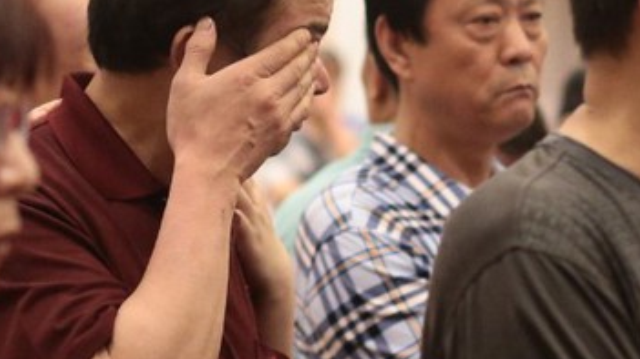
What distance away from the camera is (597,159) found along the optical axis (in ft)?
13.4

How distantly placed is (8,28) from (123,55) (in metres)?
1.47

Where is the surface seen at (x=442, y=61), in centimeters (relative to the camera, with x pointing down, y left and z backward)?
(-19, -20, -625)

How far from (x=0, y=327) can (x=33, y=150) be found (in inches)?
15.8

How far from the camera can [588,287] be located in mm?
3809

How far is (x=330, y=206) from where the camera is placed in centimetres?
594

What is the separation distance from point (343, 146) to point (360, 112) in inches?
66.3

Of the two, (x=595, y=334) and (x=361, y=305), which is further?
(x=361, y=305)

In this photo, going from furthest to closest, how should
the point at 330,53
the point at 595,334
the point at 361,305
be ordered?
the point at 330,53
the point at 361,305
the point at 595,334

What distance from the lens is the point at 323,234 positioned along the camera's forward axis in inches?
231

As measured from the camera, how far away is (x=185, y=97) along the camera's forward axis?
421 cm

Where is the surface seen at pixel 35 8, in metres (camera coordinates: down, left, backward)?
(-0.14, 0.23, -3.05)

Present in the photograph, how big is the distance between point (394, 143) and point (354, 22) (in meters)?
11.0

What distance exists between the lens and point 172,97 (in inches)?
167

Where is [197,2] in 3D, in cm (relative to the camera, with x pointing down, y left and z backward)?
(-20, 14, -433)

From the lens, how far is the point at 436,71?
6.25 meters

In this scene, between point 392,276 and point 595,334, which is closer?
point 595,334

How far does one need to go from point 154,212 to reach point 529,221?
2.24 feet

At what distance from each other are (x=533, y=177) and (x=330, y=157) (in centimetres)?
1165

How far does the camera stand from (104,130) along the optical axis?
4.42 metres

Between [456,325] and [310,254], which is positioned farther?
[310,254]

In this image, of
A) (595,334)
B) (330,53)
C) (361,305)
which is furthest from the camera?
(330,53)

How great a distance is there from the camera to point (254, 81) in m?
4.25
